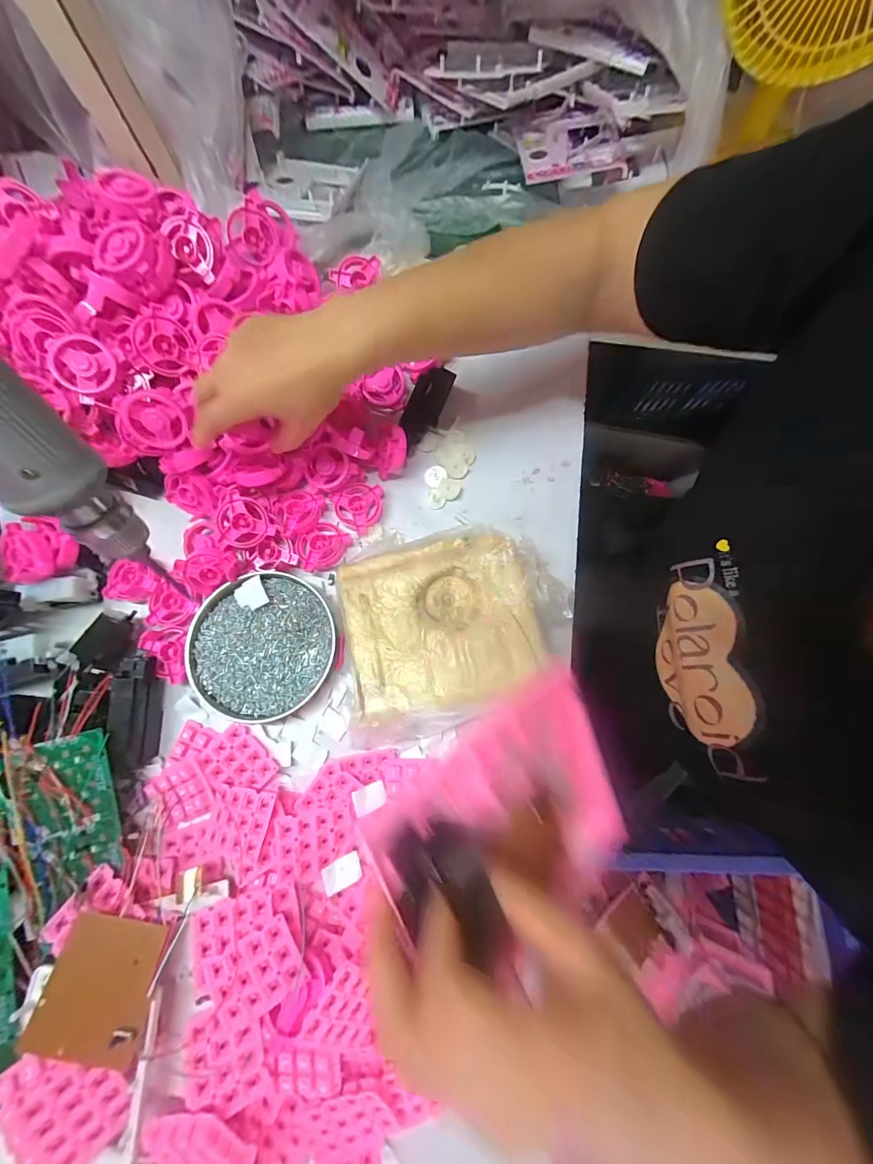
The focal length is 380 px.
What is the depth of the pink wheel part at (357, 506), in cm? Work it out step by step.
Endpoints: (330, 498), (383, 498)
Real size ≈ 5.6 cm
Size in pixels = 383 − 330 = 53 px
Distance from the camera = focal length × real size / size in pixels = 380 × 5.6 / 53 = 40.2 cm
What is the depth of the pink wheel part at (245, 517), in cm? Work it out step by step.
Endpoints: (215, 524), (275, 524)
Real size ≈ 5.9 cm
Size in pixels = 275 − 215 = 60 px
Distance from the camera = focal length × real size / size in pixels = 380 × 5.9 / 60 = 37.4 cm
